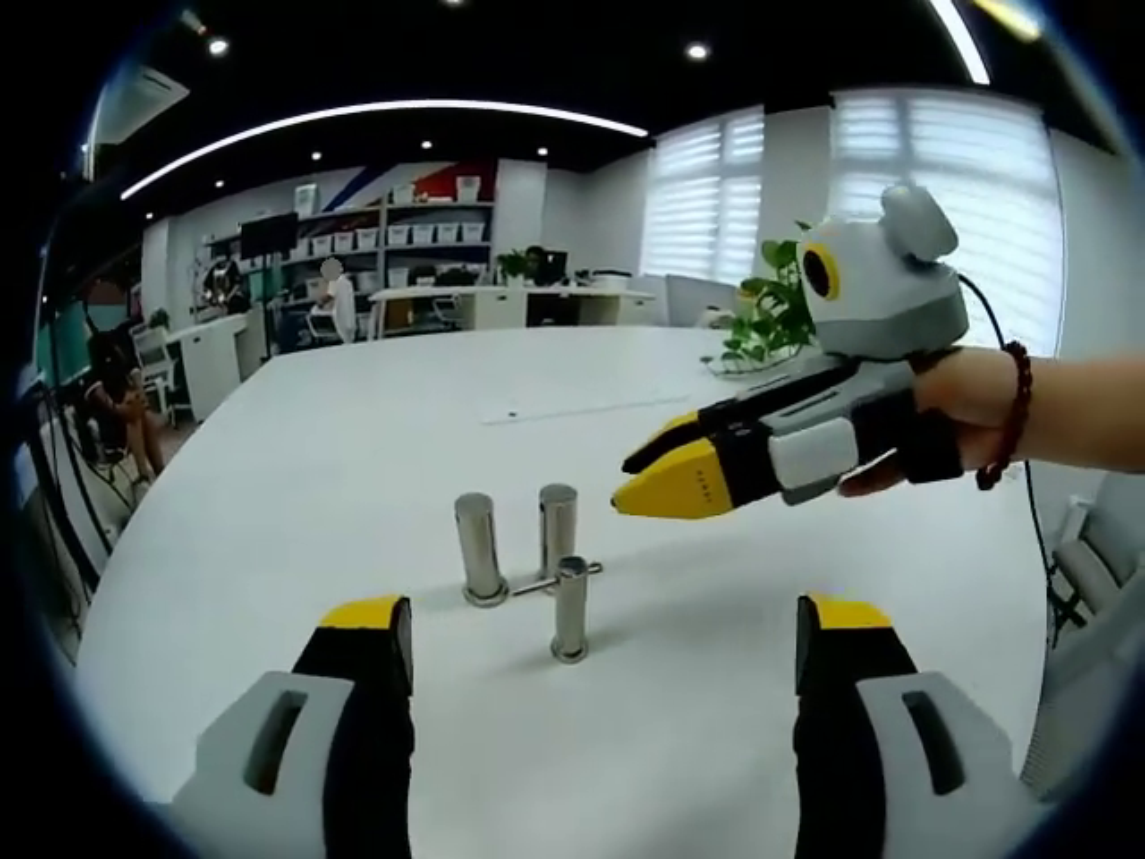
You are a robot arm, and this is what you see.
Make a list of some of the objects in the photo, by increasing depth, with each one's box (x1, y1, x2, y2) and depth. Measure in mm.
1. silver metal cylinder: [551, 557, 589, 664]; 162 mm
2. silver metal cylinder: [537, 483, 578, 580]; 187 mm
3. silver metal cylinder: [454, 492, 508, 608]; 192 mm
4. green potted plant: [717, 240, 814, 374]; 711 mm
5. white desk: [369, 286, 657, 338]; 2709 mm
6. white window blind: [640, 107, 764, 285]; 3158 mm
7. green potted plant: [496, 251, 528, 286]; 3165 mm
8. white storage bin: [356, 227, 379, 251]; 3845 mm
9. white storage bin: [386, 224, 410, 245]; 4006 mm
10. white storage bin: [411, 224, 435, 245]; 4153 mm
11. white storage bin: [456, 175, 481, 202]; 4216 mm
12. white storage bin: [462, 222, 485, 243]; 4492 mm

